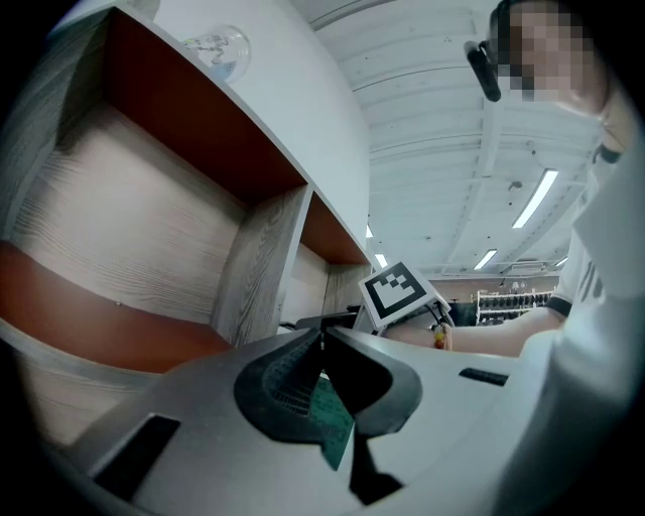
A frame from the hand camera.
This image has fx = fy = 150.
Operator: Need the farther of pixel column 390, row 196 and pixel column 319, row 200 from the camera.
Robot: Pixel column 390, row 196.
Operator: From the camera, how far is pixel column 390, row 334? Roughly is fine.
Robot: 0.14 meters.
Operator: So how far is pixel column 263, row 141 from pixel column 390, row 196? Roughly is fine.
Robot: 2.45 meters.
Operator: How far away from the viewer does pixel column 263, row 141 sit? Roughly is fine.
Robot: 0.13 meters.
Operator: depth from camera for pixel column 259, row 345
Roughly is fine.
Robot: 0.08 meters.
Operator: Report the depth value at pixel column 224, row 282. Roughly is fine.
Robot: 0.19 meters.
